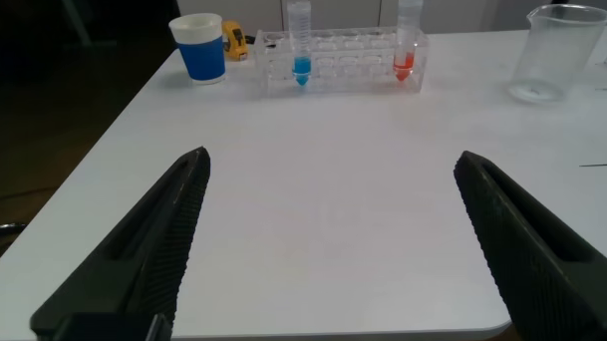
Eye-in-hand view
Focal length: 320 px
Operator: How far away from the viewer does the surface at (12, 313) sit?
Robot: approx. 24.0 centimeters
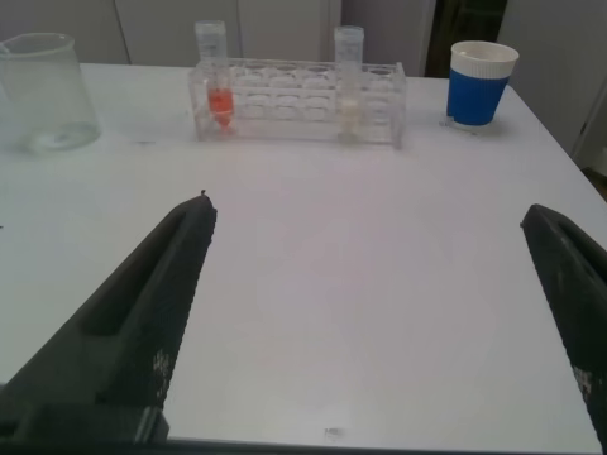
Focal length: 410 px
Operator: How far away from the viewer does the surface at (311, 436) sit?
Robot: approx. 21.7 centimeters
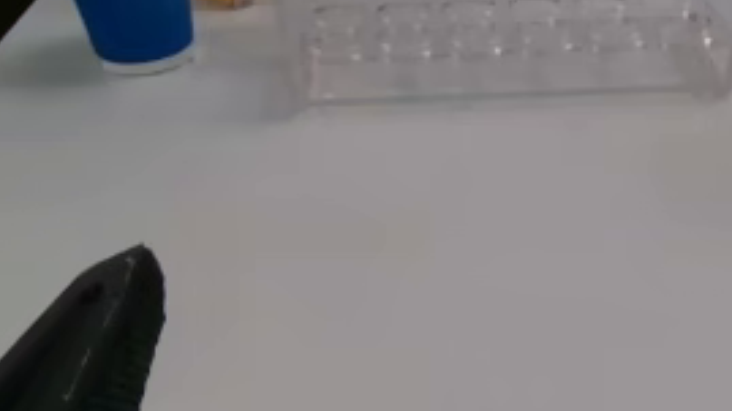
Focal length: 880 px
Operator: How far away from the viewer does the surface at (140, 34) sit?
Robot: approx. 51.9 centimeters
